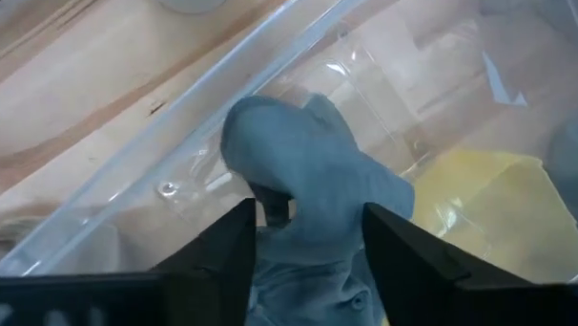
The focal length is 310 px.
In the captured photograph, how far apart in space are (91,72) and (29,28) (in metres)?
0.04

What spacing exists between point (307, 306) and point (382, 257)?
0.04 meters

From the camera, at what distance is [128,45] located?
0.22m

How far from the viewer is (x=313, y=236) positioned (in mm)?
110

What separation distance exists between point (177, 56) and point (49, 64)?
8.7 cm

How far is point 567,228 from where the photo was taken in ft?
1.08

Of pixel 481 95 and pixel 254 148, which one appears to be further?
pixel 481 95

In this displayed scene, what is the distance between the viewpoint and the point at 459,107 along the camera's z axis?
0.27 metres

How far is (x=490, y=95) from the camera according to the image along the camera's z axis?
0.896ft

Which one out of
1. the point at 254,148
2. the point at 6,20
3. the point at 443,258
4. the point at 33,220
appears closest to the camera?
the point at 443,258

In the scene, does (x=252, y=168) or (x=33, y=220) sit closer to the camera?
(x=252, y=168)

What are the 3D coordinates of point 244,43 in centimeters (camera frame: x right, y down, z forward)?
(-3.3, -8.9, 23.2)

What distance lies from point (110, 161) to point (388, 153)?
22.9cm

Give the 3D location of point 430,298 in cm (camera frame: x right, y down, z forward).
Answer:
(3.1, 2.9, 6.6)

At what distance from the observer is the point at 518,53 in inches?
10.49

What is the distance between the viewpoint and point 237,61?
0.769ft

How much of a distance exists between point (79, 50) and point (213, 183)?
133mm

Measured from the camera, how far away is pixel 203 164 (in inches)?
9.89

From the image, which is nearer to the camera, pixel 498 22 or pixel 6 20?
pixel 6 20

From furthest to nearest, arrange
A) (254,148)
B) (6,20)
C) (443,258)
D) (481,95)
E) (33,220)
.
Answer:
(481,95) → (33,220) → (6,20) → (254,148) → (443,258)

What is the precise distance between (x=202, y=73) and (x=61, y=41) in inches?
3.77

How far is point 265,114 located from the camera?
11.3 centimetres

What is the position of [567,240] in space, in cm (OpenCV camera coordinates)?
(30.9, 8.5, 33.4)
